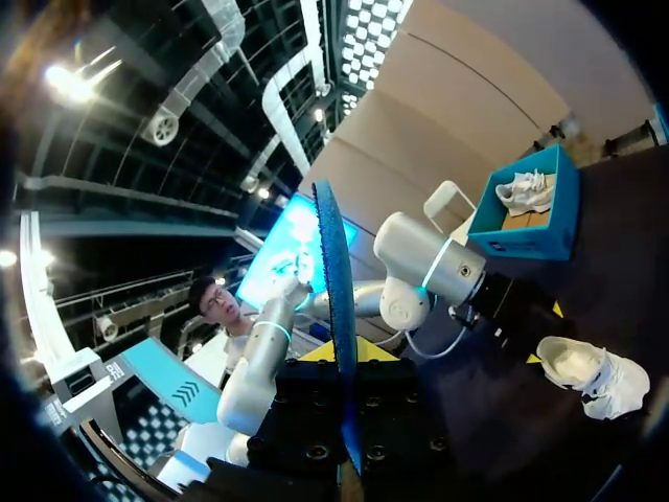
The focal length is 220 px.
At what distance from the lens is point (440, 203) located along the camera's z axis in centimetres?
181.2

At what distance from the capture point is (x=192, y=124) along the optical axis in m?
3.090

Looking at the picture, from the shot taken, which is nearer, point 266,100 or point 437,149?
point 437,149

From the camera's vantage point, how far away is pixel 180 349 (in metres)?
4.752

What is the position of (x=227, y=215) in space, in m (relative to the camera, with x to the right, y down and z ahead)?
(-3.917, -1.314, 6.205)

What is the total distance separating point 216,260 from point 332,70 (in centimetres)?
685.9

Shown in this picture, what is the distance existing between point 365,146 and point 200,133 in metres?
4.070

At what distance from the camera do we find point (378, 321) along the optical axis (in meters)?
2.255

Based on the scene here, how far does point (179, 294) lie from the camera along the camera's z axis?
5.170m

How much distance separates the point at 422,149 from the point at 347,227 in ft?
3.684

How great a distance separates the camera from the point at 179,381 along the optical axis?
1578 mm

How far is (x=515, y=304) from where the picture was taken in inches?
10.29

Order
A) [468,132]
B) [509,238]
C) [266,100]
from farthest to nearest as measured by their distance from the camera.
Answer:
[266,100], [468,132], [509,238]

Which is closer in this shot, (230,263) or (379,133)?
(379,133)

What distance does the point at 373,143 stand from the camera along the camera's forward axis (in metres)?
1.946

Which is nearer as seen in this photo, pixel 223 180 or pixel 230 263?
pixel 223 180

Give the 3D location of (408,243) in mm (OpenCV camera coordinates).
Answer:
(93, -22, 343)

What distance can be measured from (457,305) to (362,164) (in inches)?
75.40

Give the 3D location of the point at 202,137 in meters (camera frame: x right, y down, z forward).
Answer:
(-3.304, -2.678, 3.577)

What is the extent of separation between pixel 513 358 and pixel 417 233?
0.418m

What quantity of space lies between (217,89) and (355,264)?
4413 millimetres

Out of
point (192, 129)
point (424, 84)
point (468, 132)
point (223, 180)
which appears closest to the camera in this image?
point (424, 84)

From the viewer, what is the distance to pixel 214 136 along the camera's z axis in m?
3.898
